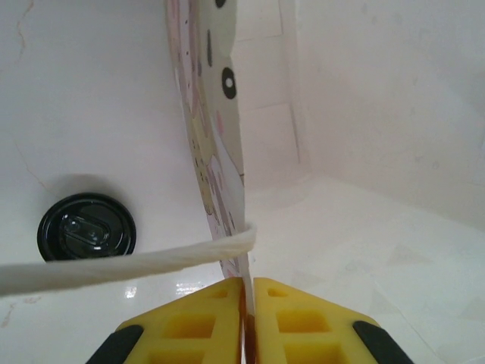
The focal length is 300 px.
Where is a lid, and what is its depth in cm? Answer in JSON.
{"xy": [88, 225], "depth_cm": 30.5}
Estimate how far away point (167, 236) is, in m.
0.331
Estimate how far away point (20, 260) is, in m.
0.309
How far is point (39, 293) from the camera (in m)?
0.308
